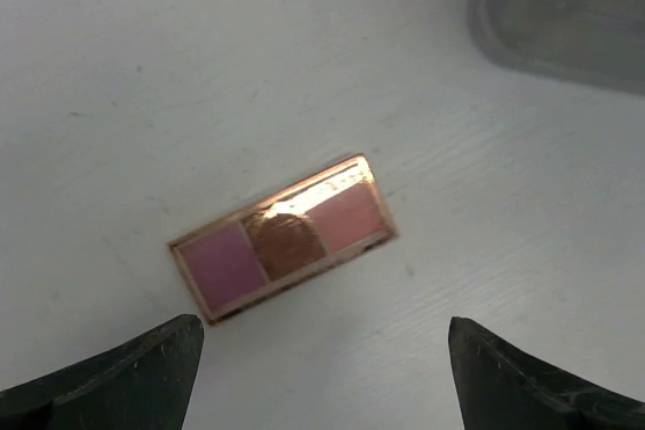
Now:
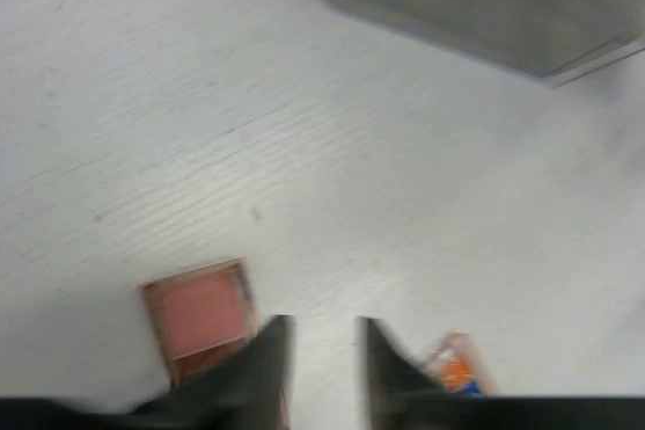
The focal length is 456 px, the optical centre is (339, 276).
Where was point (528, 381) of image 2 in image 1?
out of view
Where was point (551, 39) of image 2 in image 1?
out of view
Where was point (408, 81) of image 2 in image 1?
[569, 134]
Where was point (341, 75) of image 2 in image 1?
[498, 134]
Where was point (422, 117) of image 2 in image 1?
[581, 171]
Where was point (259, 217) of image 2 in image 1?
[410, 273]
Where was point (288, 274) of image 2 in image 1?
[433, 326]
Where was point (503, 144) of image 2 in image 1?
out of view
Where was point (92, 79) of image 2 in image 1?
[275, 154]
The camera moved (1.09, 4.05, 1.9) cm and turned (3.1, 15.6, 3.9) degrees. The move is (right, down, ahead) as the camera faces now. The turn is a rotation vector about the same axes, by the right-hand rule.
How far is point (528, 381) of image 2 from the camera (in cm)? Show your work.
In image 1: out of view, so can't triangulate
Depth by eye ≈ 29.1 cm
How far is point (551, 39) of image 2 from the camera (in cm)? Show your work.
In image 1: out of view, so can't triangulate
Depth by eye ≈ 25.1 cm
